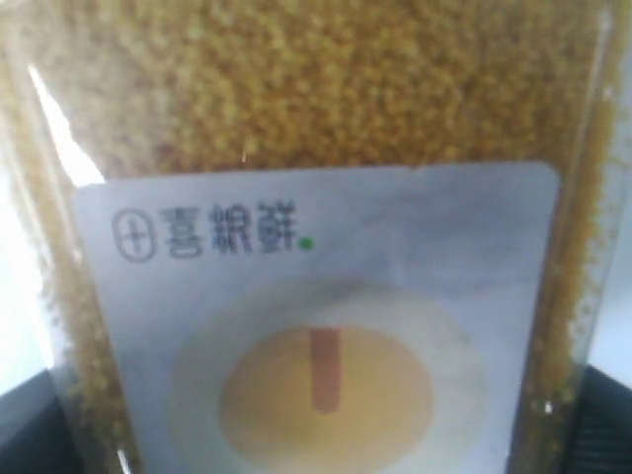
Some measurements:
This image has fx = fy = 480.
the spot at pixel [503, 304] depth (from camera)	68 millimeters.
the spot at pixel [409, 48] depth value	54 millimeters.
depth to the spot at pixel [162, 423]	72 millimeters.
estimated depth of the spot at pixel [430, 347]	70 millimeters.
